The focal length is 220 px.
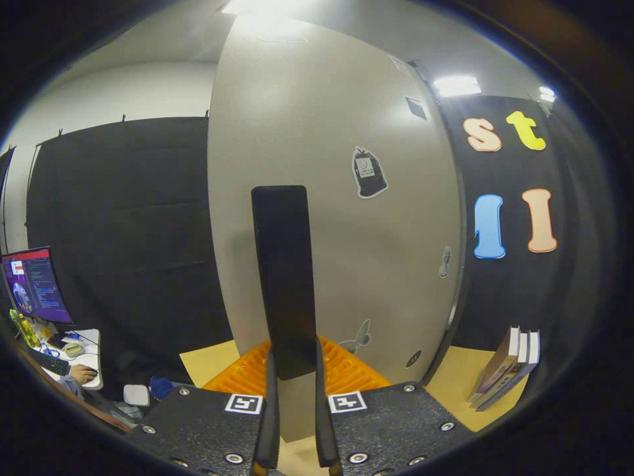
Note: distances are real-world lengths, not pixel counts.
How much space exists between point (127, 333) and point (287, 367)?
3.322 feet

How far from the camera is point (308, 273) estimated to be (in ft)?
0.40

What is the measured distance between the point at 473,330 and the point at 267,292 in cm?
115.3

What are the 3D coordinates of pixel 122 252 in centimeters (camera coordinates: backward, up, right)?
(-59.7, -5.7, -76.3)

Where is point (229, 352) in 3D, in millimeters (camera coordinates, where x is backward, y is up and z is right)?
(-710, -533, -347)

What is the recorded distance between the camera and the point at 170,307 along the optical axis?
2.334 feet

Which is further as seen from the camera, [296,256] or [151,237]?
[151,237]

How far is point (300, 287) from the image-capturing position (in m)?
0.12

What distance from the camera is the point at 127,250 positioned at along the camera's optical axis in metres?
0.61

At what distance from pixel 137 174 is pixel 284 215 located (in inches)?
35.33

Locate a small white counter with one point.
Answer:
[92,360]

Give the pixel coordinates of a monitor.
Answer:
(35,285)

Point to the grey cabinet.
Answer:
[319, 132]

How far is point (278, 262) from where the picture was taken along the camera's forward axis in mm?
114

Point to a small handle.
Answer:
(445, 262)

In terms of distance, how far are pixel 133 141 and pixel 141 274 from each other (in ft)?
2.13

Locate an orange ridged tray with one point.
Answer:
[346, 373]

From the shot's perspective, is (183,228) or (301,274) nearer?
(301,274)

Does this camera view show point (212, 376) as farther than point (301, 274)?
Yes

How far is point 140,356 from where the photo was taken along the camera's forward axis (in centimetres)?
60.7

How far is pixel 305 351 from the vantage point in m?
0.12

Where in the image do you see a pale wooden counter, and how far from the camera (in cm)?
[208,362], 62.2 cm

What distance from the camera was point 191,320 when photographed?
760 millimetres
